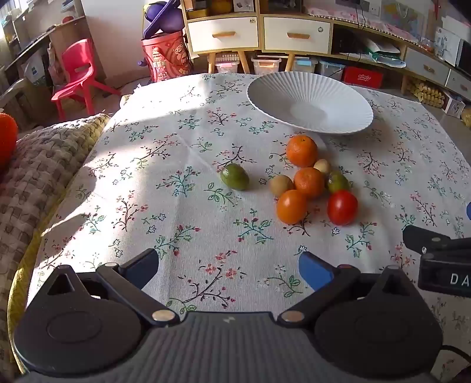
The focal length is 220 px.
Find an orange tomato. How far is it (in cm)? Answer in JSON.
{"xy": [291, 205], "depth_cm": 20.9}
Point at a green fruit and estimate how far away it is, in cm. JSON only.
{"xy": [234, 176], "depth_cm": 24.3}
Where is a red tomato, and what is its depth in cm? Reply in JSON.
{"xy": [342, 205], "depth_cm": 20.1}
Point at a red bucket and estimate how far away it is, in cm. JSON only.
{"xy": [167, 59], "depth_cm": 102.7}
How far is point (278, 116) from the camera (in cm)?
30.6
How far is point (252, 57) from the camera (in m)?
1.076
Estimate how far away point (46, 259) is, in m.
0.203
